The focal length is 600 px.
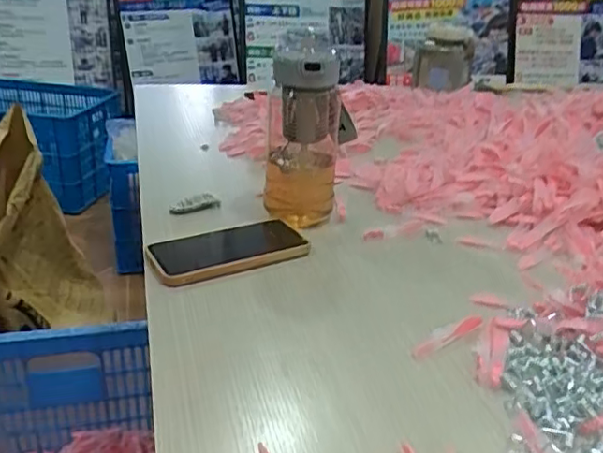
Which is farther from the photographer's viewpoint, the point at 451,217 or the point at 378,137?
the point at 378,137

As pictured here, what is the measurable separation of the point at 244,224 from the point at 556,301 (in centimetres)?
32.2

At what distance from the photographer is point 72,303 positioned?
1451 millimetres

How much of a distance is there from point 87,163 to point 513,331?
2.043 m

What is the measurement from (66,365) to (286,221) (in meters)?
0.605

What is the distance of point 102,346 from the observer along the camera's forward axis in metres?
1.044

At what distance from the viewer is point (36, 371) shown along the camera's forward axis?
3.417ft

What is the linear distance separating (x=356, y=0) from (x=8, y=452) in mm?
2322

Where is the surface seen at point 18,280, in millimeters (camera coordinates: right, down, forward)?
(-630, 120, 1327)

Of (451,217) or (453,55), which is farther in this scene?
(453,55)

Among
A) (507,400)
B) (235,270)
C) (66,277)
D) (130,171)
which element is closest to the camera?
(507,400)

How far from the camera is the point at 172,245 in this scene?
0.624 metres

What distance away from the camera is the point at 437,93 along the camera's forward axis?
1194 mm

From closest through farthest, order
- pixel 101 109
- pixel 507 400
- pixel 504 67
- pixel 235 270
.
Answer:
pixel 507 400 < pixel 235 270 < pixel 101 109 < pixel 504 67

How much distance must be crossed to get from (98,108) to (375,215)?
1.877m

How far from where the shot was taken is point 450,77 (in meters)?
1.208

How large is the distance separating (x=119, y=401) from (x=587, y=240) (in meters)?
0.844

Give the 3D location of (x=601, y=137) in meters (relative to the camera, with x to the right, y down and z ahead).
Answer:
(0.516, -0.154, 1.025)

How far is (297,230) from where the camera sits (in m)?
0.671

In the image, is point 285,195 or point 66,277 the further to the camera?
point 66,277

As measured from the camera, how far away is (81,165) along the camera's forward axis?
229.5 centimetres

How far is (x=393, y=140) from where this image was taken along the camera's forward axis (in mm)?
962

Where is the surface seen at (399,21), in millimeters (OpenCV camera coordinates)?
(408, -853, 2484)
